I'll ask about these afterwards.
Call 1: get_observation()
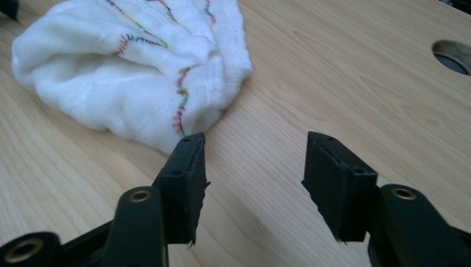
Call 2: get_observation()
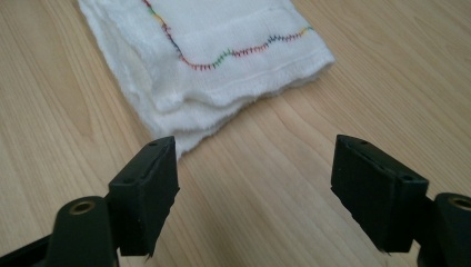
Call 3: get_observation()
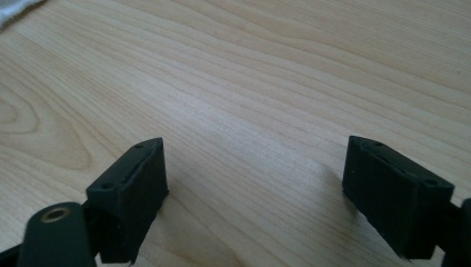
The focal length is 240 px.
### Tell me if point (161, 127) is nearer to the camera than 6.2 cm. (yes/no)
no

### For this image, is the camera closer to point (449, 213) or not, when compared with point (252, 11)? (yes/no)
yes

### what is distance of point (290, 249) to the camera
~9.3 cm

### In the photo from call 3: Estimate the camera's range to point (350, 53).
~14.4 cm

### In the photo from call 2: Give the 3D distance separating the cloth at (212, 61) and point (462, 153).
~19.0 cm

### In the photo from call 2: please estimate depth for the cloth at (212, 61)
~14.4 cm

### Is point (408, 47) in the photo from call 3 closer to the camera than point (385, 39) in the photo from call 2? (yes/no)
yes

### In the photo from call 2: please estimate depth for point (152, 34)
~14.6 cm

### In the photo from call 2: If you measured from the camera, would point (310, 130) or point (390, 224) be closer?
point (390, 224)

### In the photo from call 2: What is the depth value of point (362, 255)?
~13.6 cm

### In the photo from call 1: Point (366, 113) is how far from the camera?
~18.3 cm

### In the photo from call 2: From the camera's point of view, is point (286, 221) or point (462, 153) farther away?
point (462, 153)

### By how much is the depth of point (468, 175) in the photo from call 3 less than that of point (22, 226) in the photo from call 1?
2.1 cm

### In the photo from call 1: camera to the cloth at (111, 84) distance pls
~15.1 cm

